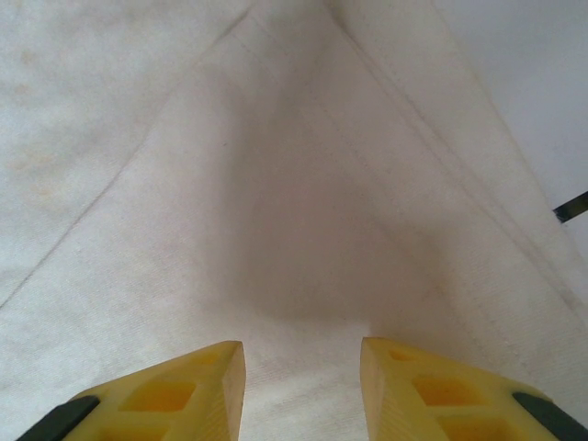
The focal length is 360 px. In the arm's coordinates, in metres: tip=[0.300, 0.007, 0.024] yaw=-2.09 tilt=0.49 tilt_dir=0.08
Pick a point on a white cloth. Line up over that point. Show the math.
White cloth: at (276, 184)
Where the gripper would land: (316, 337)
Gap right in the picture ≈ -0.011 m
Gap up in the picture ≈ 0.046 m
Picture right, in the arm's axes = (cos(yaw), sin(yaw)) = (cos(-2.09), sin(-2.09)) = (-0.496, -0.868)
Picture up, in the arm's axes = (-sin(yaw), cos(yaw)) = (0.868, -0.496)
Move = gap right × picture right + gap up × picture up = -0.011 × (-0.496, -0.868) + 0.046 × (0.868, -0.496) = (0.045, -0.013) m
New position = tip + move = (0.300, 0.007) + (0.045, -0.013) = (0.345, -0.006) m
Distance to move = √(0.045² + (-0.013)²) = 0.047 m
Lined up before the move (within 0.02 m)? 0.047 ≥ 0.02, so no
